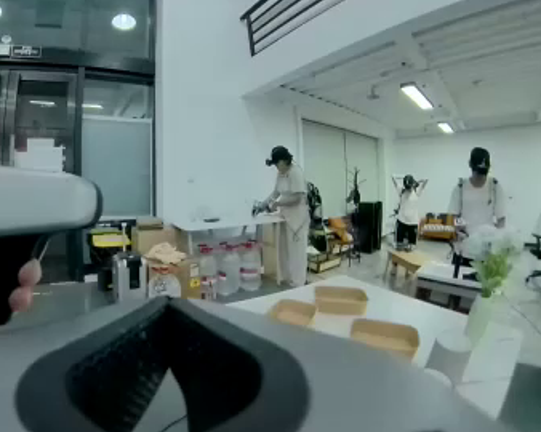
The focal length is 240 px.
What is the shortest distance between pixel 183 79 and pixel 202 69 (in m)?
0.317

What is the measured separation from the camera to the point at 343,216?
526.2 centimetres

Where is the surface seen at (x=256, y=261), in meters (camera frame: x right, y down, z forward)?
(-0.136, 0.499, 2.718)

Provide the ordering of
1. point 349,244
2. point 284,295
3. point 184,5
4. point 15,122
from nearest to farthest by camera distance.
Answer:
point 284,295 → point 15,122 → point 184,5 → point 349,244

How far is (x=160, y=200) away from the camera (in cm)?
251.7

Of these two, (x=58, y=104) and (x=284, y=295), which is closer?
(x=284, y=295)

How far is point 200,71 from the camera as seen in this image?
8.350 feet

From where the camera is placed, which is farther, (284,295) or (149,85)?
(149,85)

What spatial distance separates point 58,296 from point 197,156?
7.085ft

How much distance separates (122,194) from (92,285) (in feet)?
3.607

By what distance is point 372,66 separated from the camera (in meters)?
2.883

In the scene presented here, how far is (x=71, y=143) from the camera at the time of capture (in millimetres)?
1858

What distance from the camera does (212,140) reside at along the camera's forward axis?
109.16 inches

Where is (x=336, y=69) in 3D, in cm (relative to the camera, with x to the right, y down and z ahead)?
(97.7, -182.8, 296.3)

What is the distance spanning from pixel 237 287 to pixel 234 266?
245 millimetres

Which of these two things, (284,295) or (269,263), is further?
(269,263)

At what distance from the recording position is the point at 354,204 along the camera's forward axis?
4948 mm

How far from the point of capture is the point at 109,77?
6.702 ft

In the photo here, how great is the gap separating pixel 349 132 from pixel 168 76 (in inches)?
164.32

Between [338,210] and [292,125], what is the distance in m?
2.113

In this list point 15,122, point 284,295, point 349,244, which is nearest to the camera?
point 284,295

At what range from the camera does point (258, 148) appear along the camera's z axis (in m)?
3.295

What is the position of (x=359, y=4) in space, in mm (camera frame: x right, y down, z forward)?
(935, -1741, 1745)
